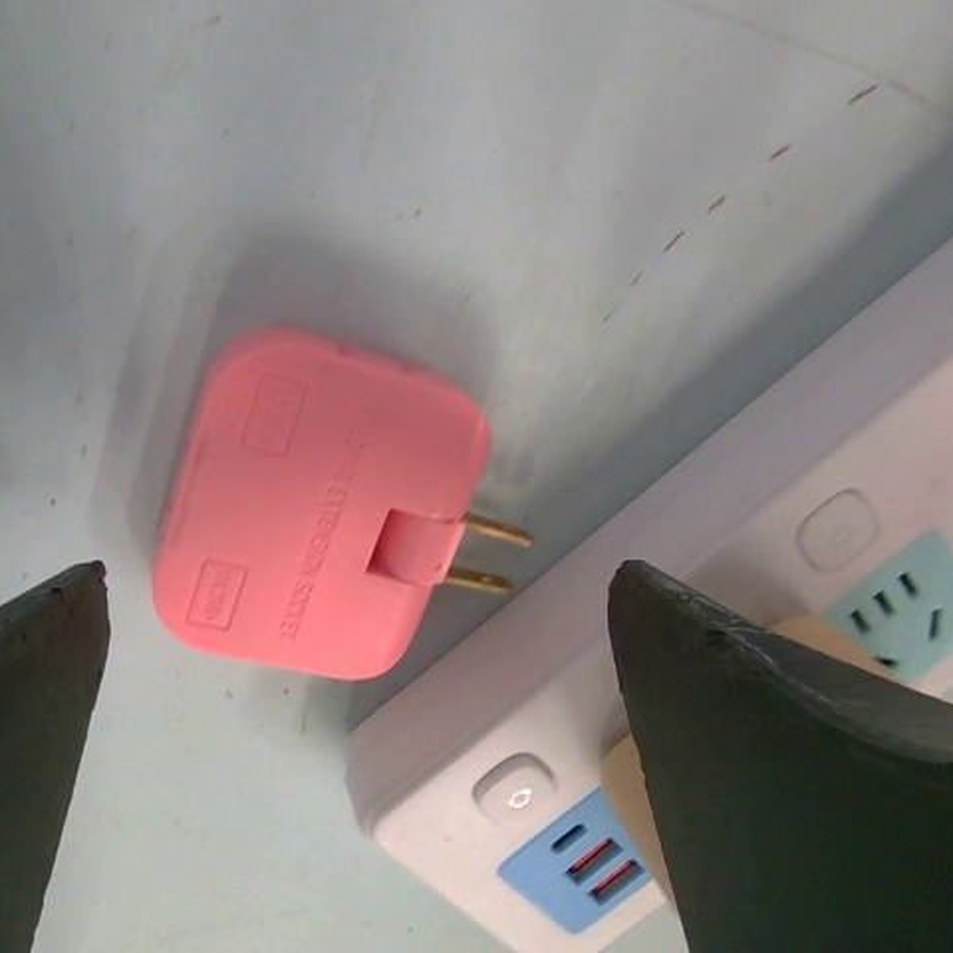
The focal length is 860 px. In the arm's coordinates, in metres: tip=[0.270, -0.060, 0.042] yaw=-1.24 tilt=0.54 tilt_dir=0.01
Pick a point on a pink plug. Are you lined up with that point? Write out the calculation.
Pink plug: pixel (322, 507)
Going straight down, the gripper lands at: (340, 544)
Offset right in the picture ≈ -0.003 m
Offset up in the picture ≈ 0.009 m
Picture right, in the arm's axes = (cos(yaw), sin(yaw)) = (cos(-1.24), sin(-1.24)) = (0.325, -0.946)
Picture up, in the arm's axes = (-sin(yaw), cos(yaw)) = (0.946, 0.325)
Move = offset right * picture right + offset up * picture up = -0.003 * (0.325, -0.946) + 0.009 * (0.946, 0.325) = (0.008, 0.006) m
New position = tip + move = (0.270, -0.060) + (0.008, 0.006) = (0.278, -0.054) m
Length of the move = sqrt(0.008^2 + 0.006^2) = 0.010 m
Lined up (within 0.02 m)? 0.010 < 0.02, so yes
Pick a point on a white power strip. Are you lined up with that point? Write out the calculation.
White power strip: pixel (729, 576)
Going straight down, the gripper lands at: (340, 544)
Offset right in the picture ≈ 0.076 m
Offset up in the picture ≈ -0.008 m
Picture right, in the arm's axes = (cos(yaw), sin(yaw)) = (cos(-1.24), sin(-1.24)) = (0.325, -0.946)
Picture up, in the arm's axes = (-sin(yaw), cos(yaw)) = (0.946, 0.325)
Move = offset right * picture right + offset up * picture up = 0.076 * (0.325, -0.946) + (-0.008) * (0.946, 0.325) = (0.017, -0.074) m
New position = tip + move = (0.270, -0.060) + (0.017, -0.074) = (0.287, -0.134) m
Length of the move = sqrt(0.017^2 + (-0.074)^2) = 0.076 m
Lined up (within 0.02 m)? 0.076 >= 0.02, so no
